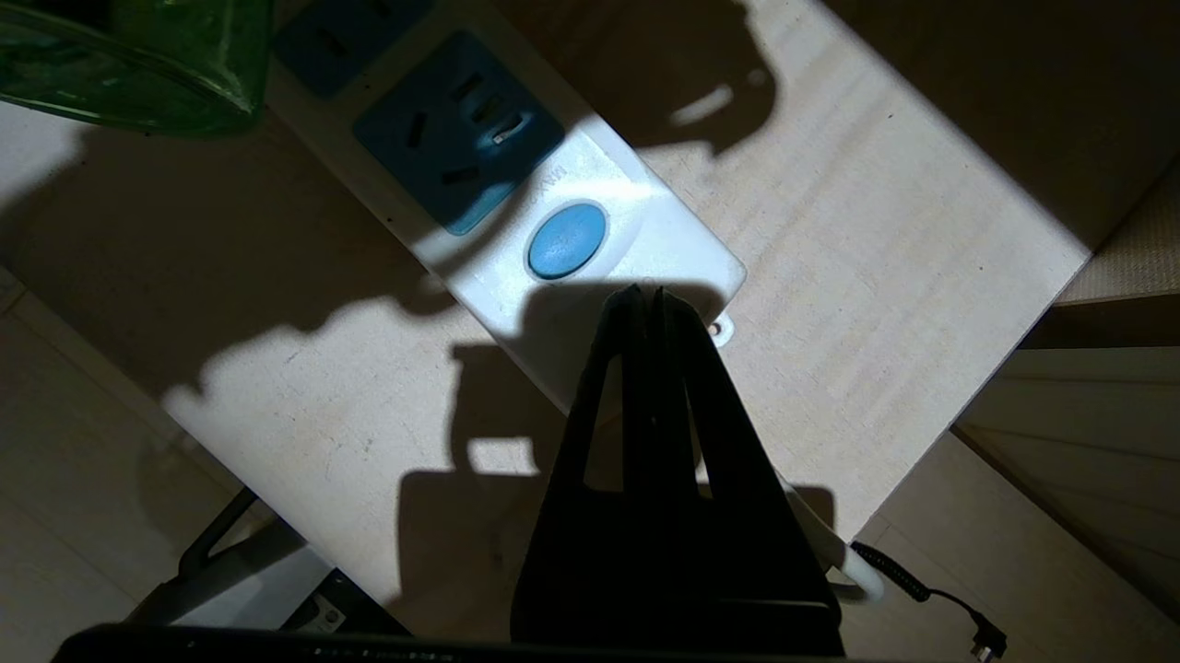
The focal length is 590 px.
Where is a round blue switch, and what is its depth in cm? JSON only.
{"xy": [566, 241], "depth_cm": 13.8}
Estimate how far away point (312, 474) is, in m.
0.168
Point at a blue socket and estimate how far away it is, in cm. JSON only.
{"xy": [459, 129], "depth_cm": 14.4}
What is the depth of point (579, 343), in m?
0.139
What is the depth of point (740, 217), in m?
0.176
